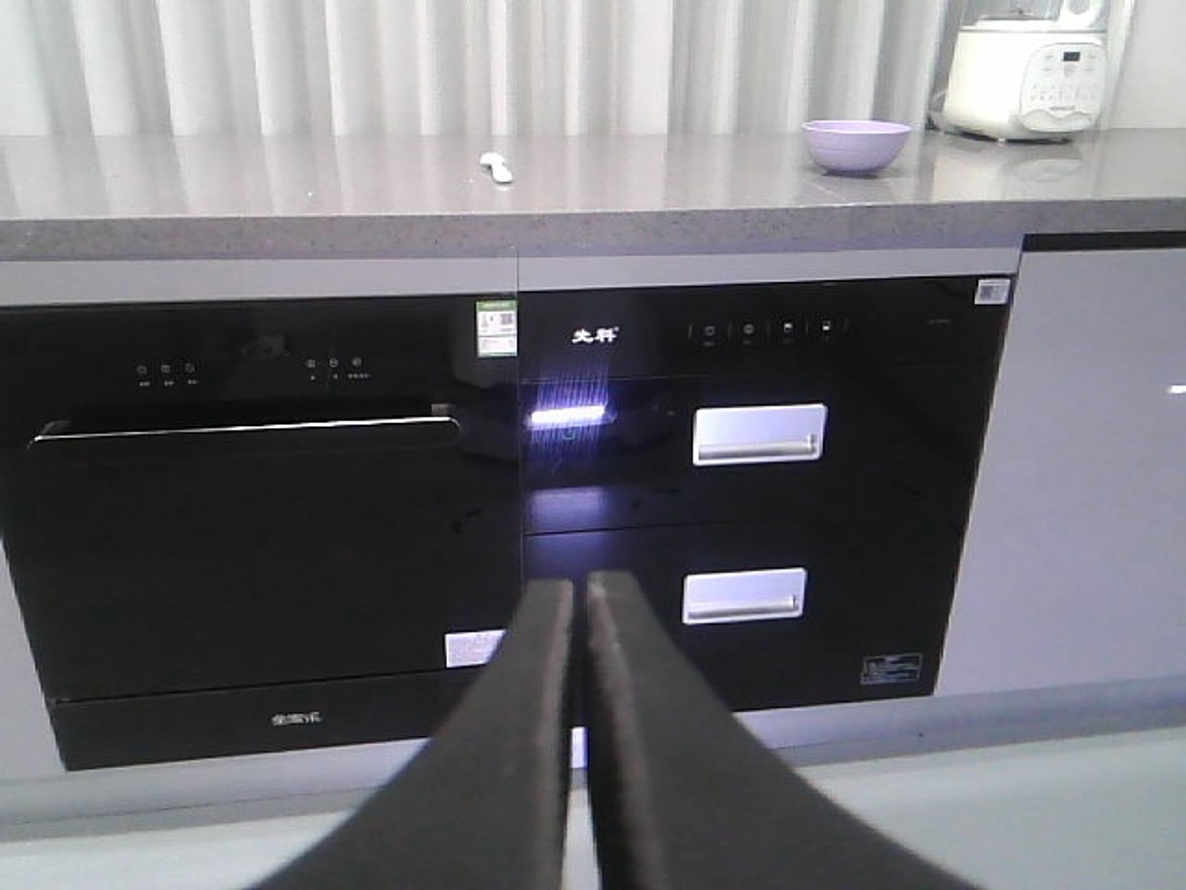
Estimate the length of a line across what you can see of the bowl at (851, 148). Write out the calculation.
Real size ≈ 11.4 cm
Opposite edges: (807, 148), (901, 148)
Size in pixels = 901 - 807 = 94 px
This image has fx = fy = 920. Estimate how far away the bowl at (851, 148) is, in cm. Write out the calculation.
Distance from the camera = focal length · real size / size in pixels = 920 · 11.4 / 94 = 111.6 cm
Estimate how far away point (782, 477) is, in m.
1.122
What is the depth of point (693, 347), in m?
1.031
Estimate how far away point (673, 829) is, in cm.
6.3
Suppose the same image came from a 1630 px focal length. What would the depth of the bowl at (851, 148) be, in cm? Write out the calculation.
Distance from the camera = focal length · real size / size in pixels = 1630 · 11.4 / 94 = 197.7 cm
